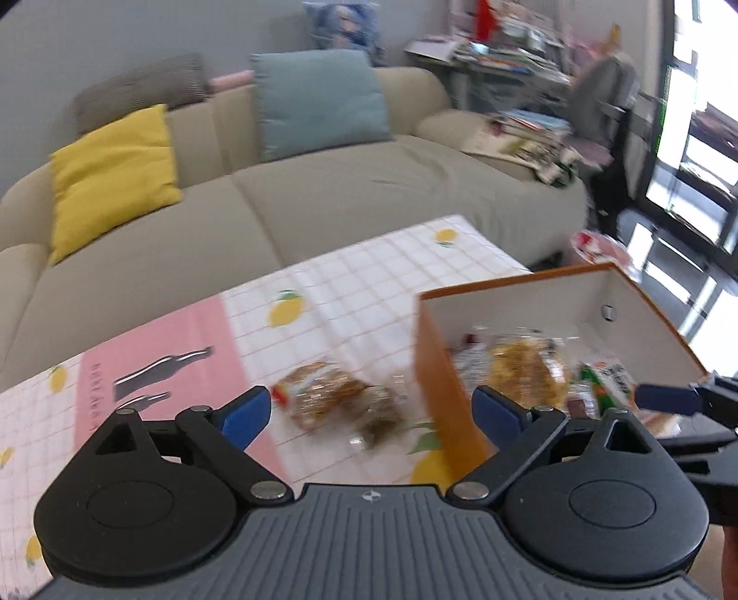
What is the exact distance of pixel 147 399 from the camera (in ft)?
1.25

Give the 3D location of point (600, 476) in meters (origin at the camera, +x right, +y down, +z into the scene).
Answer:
(0.049, 0.036, 0.055)

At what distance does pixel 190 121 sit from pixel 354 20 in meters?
0.77

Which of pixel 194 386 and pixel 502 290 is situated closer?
pixel 502 290

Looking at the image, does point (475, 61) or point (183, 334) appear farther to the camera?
point (475, 61)

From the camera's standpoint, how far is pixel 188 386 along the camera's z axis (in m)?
0.40

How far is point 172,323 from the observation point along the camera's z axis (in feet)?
1.62

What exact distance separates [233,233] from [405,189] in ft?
1.34

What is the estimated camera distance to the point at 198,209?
0.77 m

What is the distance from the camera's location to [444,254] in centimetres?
60.0

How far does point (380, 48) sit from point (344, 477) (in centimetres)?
153.7

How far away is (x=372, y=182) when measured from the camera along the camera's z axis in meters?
0.82

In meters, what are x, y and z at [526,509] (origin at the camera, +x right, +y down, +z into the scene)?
(0.029, 0.037, 0.051)

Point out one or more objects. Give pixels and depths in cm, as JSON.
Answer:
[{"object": "checked lemon-print worktop", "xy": [351, 286], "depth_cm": 54.0}, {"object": "pink sheet", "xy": [152, 365], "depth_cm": 42.8}]

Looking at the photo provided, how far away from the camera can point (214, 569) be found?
3.8 cm

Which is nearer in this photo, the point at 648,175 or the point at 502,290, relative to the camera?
the point at 502,290

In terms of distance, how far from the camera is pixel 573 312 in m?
0.42

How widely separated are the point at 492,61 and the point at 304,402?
139.0 cm
